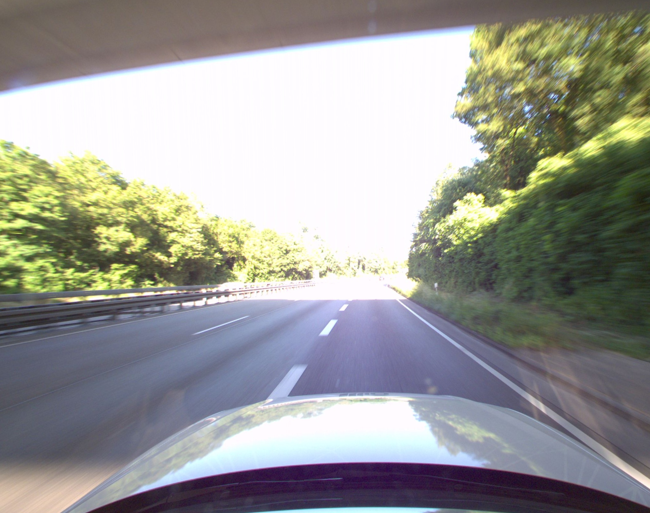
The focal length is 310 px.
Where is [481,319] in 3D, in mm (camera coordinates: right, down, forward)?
(4249, 1688, 7807)

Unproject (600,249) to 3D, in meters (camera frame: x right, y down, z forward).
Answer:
(7.14, -0.19, 7.24)

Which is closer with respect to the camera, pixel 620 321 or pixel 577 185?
pixel 620 321

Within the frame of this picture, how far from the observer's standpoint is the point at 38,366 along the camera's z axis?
5.89m

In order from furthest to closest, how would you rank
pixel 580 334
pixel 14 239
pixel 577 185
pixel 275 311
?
pixel 14 239, pixel 275 311, pixel 577 185, pixel 580 334

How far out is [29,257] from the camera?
29.3 m

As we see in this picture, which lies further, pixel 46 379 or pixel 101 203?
pixel 101 203

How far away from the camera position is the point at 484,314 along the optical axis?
25.0ft

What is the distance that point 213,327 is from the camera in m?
10.0

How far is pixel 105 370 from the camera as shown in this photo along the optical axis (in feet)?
18.2

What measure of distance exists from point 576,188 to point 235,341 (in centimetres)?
1108

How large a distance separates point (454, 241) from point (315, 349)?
1726 centimetres

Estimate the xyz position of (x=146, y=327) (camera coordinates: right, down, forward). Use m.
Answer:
(-5.51, 2.24, 10.22)

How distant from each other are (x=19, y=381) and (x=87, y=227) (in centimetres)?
3748

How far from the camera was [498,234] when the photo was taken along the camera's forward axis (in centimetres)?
1343

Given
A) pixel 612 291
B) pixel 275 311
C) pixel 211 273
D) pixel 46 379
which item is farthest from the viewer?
pixel 211 273

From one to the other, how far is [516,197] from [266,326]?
11.8 meters

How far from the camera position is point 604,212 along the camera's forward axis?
742cm

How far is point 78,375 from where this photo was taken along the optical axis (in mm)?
5312

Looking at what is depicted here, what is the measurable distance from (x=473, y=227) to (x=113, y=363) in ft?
54.4

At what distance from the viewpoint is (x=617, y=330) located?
5.91 metres

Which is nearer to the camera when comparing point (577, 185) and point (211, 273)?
point (577, 185)

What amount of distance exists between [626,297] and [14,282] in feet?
121
